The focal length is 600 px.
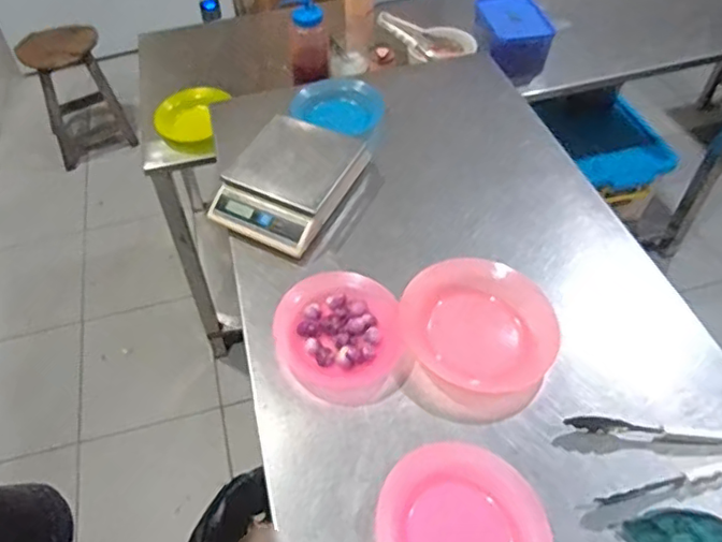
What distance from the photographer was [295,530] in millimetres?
703

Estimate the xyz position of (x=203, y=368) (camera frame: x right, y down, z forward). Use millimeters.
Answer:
(-444, 266, 1692)

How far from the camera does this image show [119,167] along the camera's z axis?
213.5 centimetres

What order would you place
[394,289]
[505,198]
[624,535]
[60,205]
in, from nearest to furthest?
[624,535] → [394,289] → [505,198] → [60,205]

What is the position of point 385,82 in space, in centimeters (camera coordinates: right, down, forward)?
(4.5, -36.8, 114.4)

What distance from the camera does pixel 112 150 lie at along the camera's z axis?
2183 millimetres

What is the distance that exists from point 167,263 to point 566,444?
1417 millimetres

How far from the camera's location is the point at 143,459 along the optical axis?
1590 mm

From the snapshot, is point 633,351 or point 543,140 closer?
point 633,351

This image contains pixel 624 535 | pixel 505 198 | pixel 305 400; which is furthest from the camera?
pixel 505 198

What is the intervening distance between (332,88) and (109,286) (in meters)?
1.150

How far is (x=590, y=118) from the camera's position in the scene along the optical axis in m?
1.627

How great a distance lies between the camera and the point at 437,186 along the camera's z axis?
0.993 metres

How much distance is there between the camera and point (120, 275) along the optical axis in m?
1.885

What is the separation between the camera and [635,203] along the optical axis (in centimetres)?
183.8

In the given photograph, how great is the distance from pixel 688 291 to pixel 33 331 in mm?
1930

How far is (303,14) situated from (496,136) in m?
0.426

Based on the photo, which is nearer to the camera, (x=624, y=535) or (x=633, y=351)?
(x=624, y=535)

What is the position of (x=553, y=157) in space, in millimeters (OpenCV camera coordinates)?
(319, -197, 1046)

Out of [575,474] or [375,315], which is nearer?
[575,474]

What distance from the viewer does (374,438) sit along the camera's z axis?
76.0 centimetres

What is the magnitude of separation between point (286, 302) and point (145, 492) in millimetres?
972

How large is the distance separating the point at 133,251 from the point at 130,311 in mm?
224
